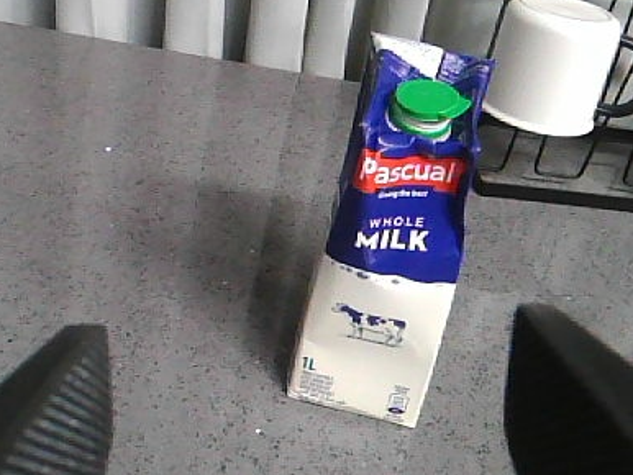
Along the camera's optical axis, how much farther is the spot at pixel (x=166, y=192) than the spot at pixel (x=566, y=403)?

51.0 centimeters.

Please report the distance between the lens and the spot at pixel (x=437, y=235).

38.9 centimeters.

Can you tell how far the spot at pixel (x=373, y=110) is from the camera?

36.8 centimeters.

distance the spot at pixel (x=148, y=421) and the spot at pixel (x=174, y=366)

4.2 centimeters.

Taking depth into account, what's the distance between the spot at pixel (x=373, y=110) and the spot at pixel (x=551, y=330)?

27.3 centimeters.

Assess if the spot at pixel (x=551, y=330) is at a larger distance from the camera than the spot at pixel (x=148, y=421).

No.

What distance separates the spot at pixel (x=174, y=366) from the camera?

47.5 centimeters.

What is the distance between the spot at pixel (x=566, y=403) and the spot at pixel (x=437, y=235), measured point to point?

29.5 centimeters.

